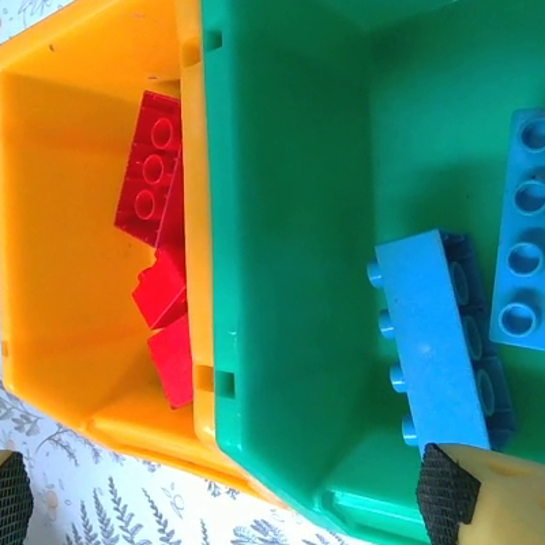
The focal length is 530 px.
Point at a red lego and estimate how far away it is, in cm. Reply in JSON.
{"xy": [169, 345], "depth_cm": 21.9}
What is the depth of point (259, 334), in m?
0.139
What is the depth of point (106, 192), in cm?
24.7
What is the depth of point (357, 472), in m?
0.157
